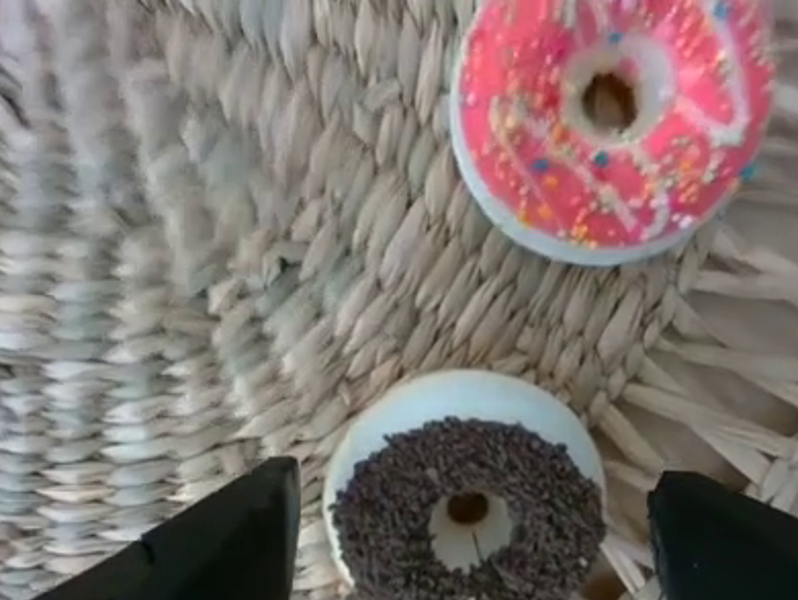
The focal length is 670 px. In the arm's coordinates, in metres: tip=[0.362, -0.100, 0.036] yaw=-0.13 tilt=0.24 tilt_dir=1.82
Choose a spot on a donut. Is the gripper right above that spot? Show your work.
Donut: at (612, 91)
Spot straight below the gripper: (482, 489)
Offset right in the picture ≈ 0.018 m
Offset up in the picture ≈ 0.062 m
Picture right, in the arm's axes = (cos(yaw), sin(yaw)) = (cos(-0.13), sin(-0.13)) = (0.992, -0.130)
Picture up, in the arm's axes = (-sin(yaw), cos(yaw)) = (0.130, 0.992)
Move = offset right × picture right + offset up × picture up = 0.018 × (0.992, -0.130) + 0.062 × (0.130, 0.992) = (0.026, 0.059) m
Target = tip + move = (0.362, -0.100) + (0.026, 0.059) = (0.388, -0.041) m
Distance to move = √(0.026² + 0.059²) = 0.064 m
Lined up (within 0.02 m)? 0.064 ≥ 0.02, so no
